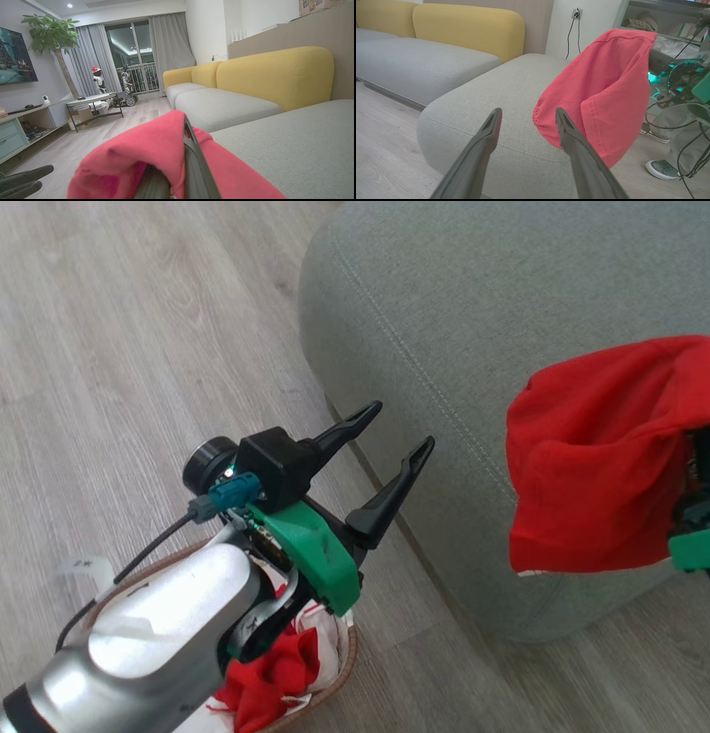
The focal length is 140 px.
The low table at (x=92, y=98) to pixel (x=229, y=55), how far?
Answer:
About 221 centimeters.
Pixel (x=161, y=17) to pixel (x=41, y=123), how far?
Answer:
About 328 centimeters.
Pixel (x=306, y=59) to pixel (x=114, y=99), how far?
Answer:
About 348 centimeters.
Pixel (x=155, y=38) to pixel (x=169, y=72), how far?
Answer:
About 123 centimeters.
